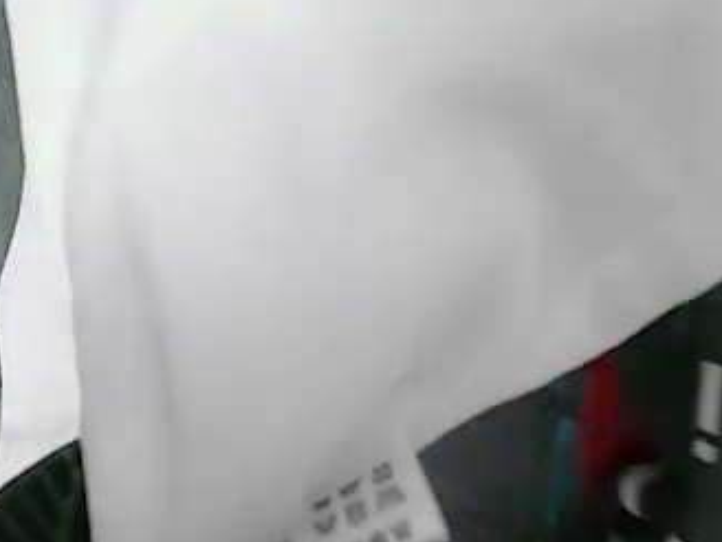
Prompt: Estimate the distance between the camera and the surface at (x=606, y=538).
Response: Roughly 21.3 centimetres.

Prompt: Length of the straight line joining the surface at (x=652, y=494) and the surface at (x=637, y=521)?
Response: Roughly 0.7 centimetres.

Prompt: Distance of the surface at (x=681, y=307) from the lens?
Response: Roughly 20.0 centimetres.

